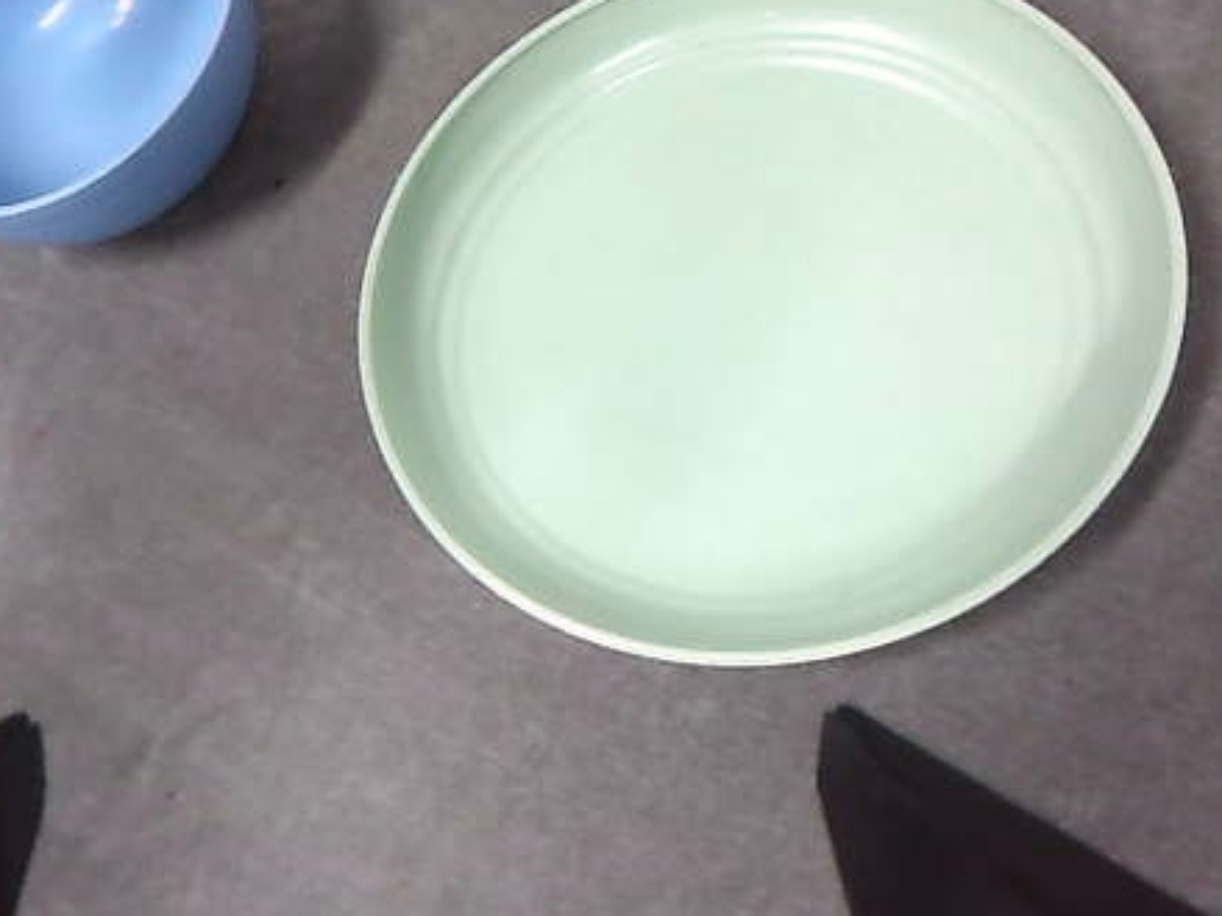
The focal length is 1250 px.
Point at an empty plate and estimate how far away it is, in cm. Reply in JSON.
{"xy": [772, 299], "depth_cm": 33.4}
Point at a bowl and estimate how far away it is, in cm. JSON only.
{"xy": [62, 51], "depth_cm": 43.4}
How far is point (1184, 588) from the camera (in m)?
0.28
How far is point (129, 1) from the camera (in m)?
0.43
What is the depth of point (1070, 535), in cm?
27.1
